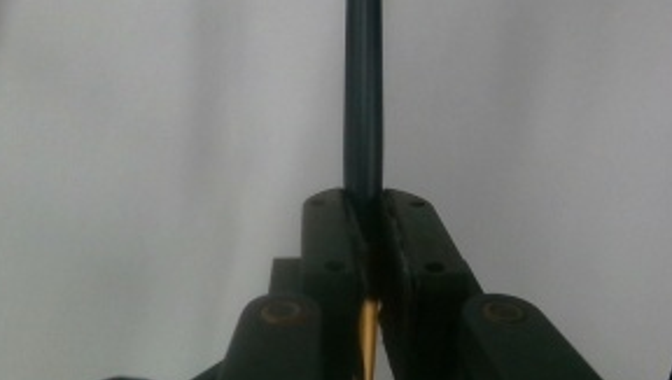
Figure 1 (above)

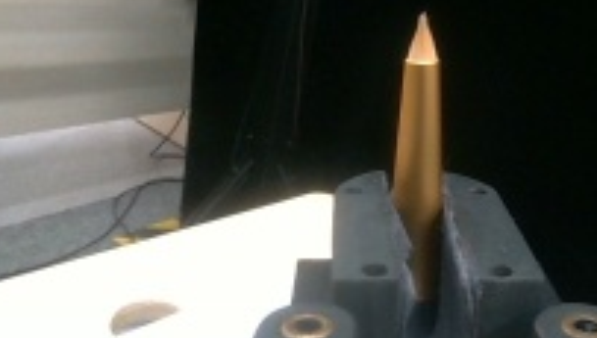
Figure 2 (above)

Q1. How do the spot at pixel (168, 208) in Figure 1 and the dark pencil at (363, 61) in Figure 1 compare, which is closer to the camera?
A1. The dark pencil at (363, 61) in Figure 1

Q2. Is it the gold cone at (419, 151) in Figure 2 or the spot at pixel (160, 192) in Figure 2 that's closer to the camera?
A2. The gold cone at (419, 151) in Figure 2

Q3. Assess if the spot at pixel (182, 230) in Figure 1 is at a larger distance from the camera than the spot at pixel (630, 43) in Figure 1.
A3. No

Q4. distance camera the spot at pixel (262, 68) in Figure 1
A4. Roughly 6.2 inches

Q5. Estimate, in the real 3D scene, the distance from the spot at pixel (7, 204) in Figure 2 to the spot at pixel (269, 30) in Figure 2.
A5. Roughly 36.0 inches

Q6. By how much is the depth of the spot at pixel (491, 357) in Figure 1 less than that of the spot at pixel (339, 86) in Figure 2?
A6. 53.8 inches

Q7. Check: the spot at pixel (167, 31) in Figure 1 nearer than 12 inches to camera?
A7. Yes

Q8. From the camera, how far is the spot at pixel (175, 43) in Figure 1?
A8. Roughly 6.0 inches

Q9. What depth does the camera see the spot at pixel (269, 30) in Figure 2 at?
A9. Roughly 56.5 inches

